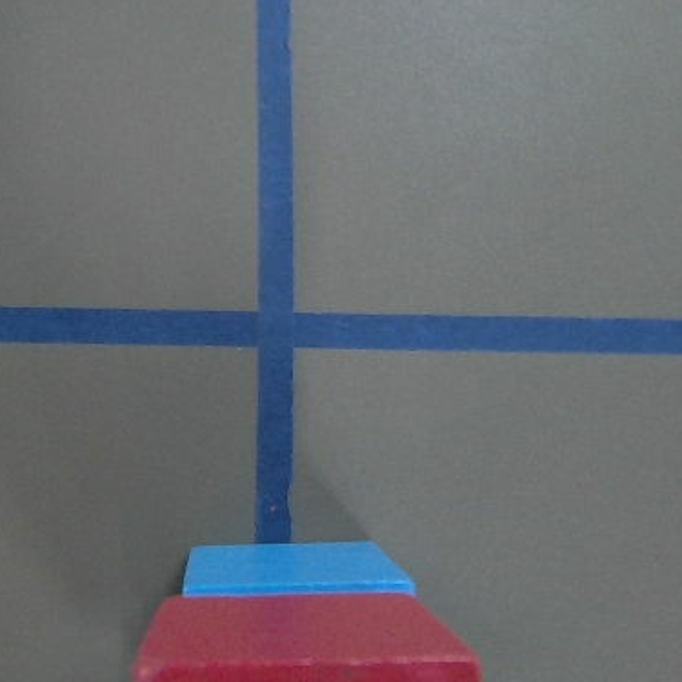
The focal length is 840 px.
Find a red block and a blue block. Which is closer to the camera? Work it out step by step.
Red block: at (346, 651), depth ≈ 13.5 cm
Blue block: at (304, 573), depth ≈ 19.7 cm
Depths: 13.5 < 19.7
Answer: red block
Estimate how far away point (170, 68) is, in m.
0.24
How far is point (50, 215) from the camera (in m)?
0.24
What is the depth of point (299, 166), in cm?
24.2
